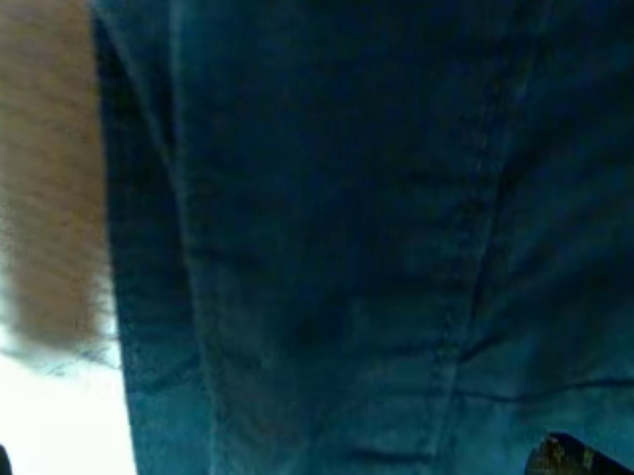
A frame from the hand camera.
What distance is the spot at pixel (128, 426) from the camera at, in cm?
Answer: The spot at pixel (128, 426) sits about 12.2 cm away.
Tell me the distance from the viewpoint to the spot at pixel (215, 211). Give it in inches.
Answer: Approximately 4.4 in.
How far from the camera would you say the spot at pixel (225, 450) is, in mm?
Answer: Approximately 126 mm.
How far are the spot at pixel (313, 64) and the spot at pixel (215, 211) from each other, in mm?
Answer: 30 mm
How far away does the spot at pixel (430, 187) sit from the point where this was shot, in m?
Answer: It's roughly 0.118 m from the lens.
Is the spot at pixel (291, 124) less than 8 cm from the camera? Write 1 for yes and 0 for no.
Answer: 0
